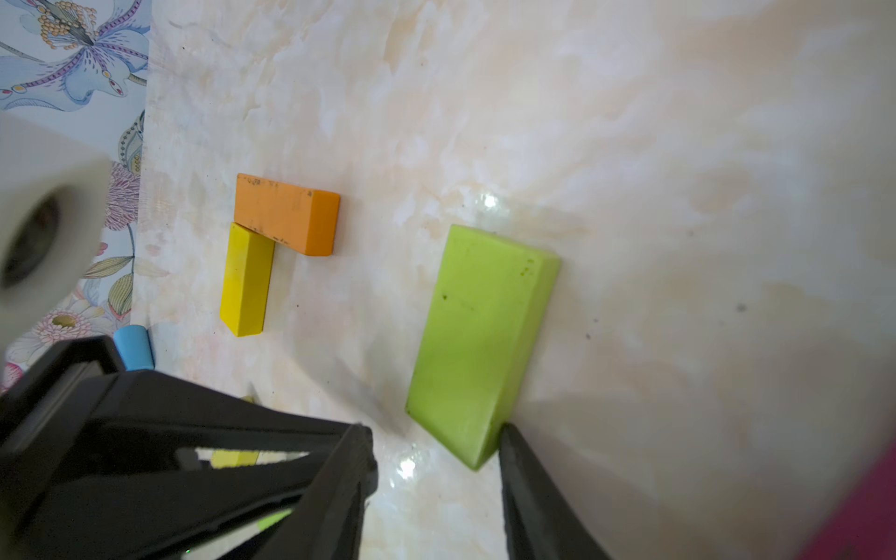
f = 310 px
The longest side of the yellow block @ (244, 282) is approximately 60 mm.
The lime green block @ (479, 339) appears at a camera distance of 86 mm.
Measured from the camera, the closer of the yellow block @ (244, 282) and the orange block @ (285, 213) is the orange block.
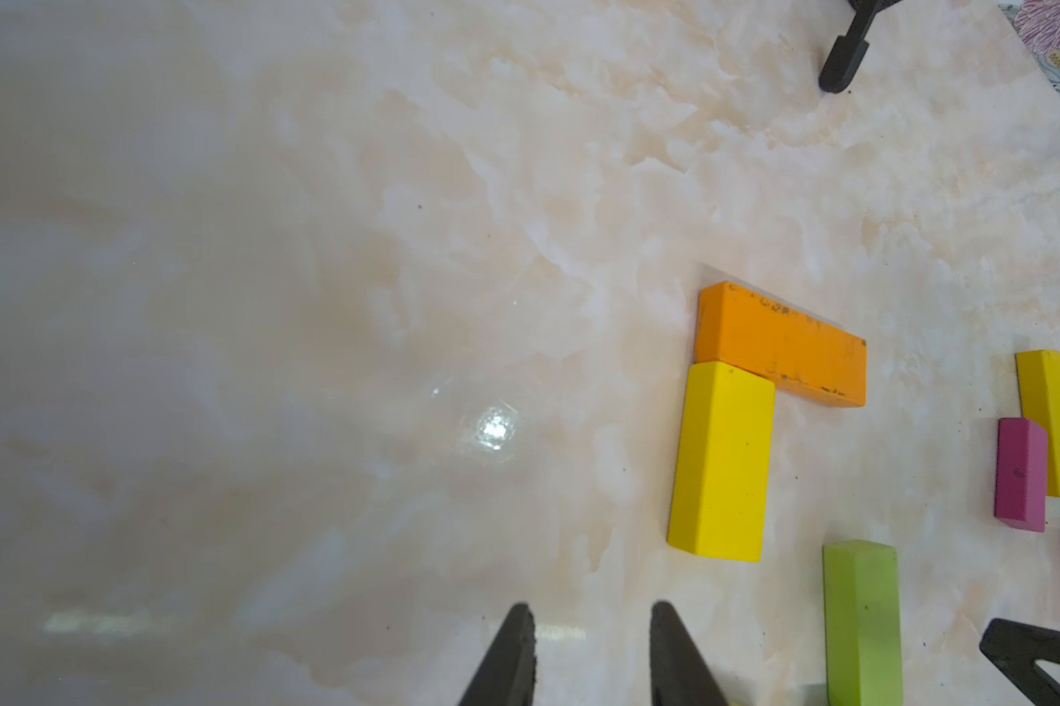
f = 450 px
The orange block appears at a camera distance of 171 mm.
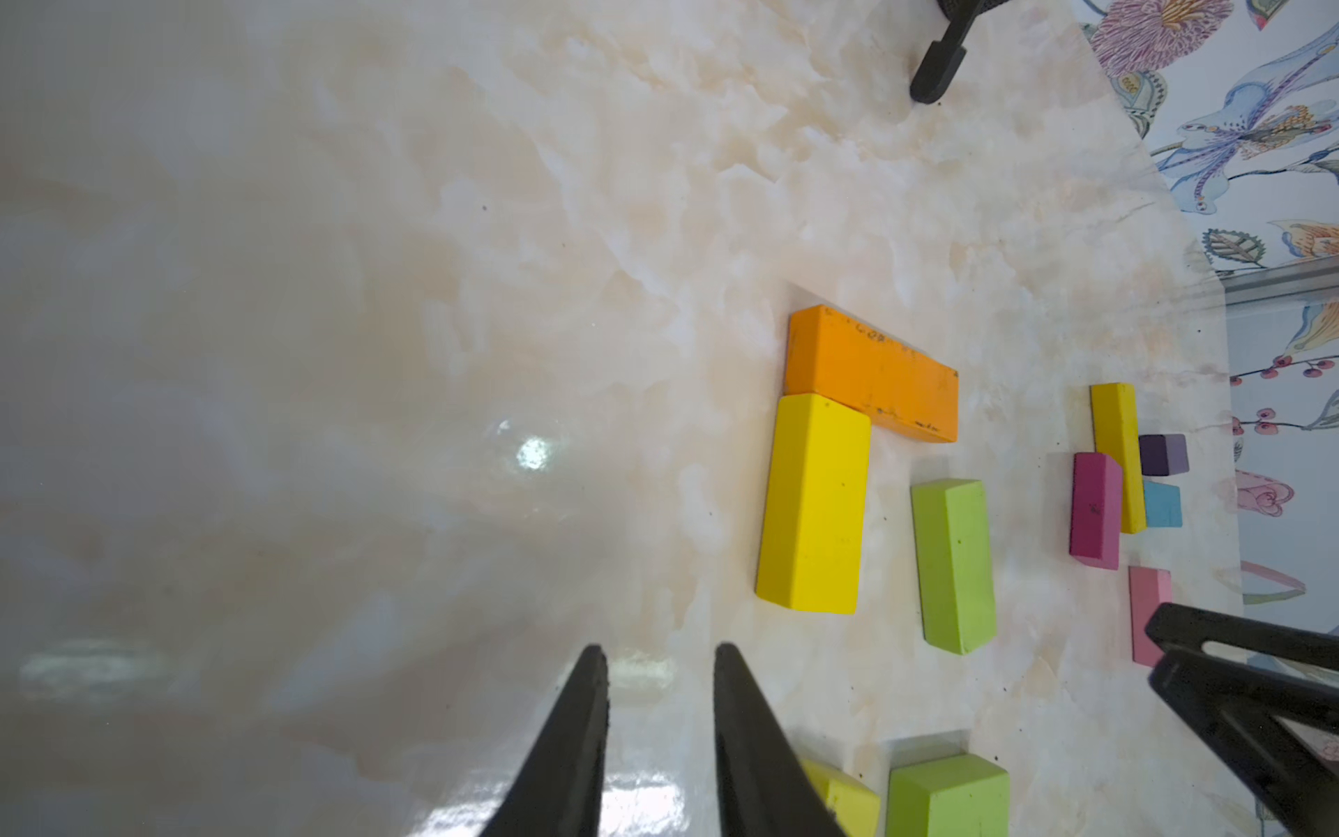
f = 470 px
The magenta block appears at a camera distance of 273 mm.
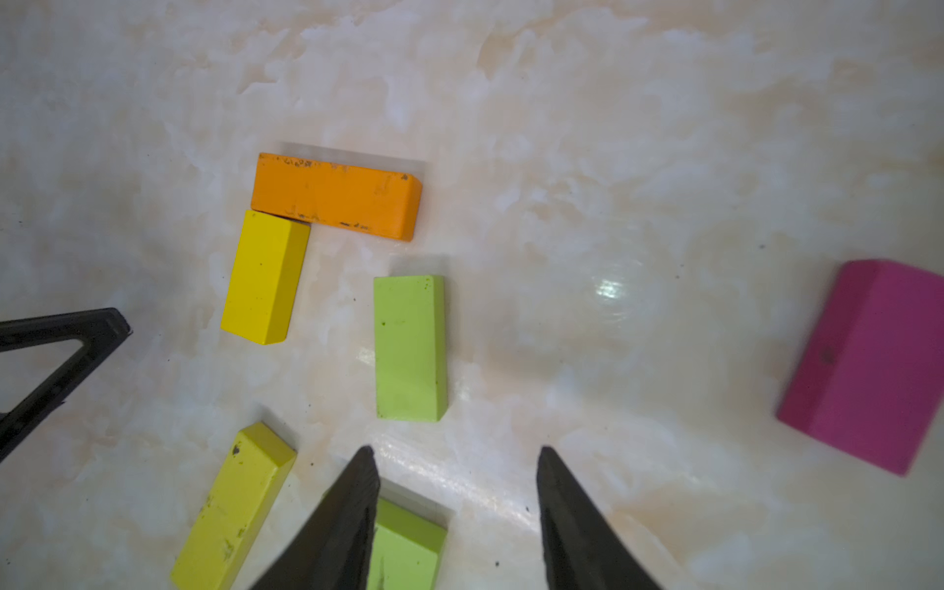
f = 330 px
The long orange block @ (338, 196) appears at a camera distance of 156 mm.
